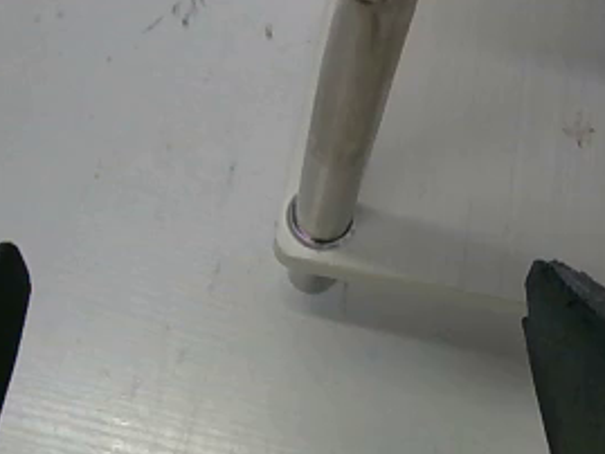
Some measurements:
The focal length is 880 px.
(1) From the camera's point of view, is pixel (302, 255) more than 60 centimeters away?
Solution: nope
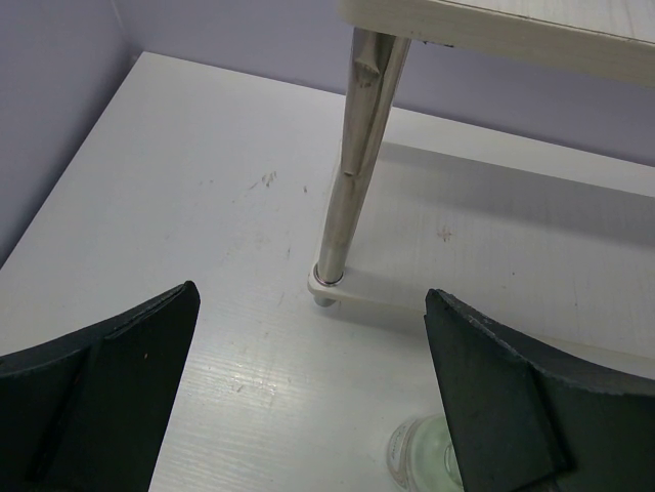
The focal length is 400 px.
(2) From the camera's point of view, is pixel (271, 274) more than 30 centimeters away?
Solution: yep
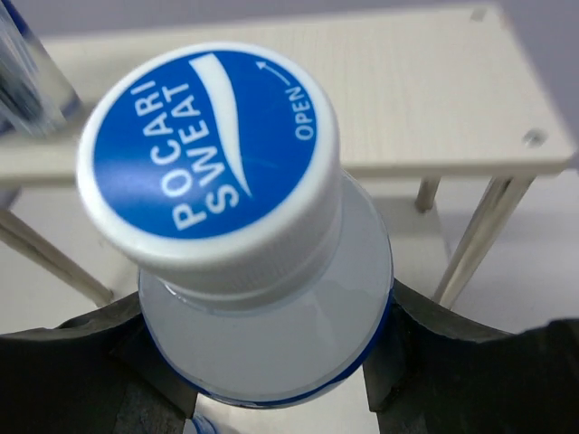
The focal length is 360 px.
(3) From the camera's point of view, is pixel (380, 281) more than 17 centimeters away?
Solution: nope
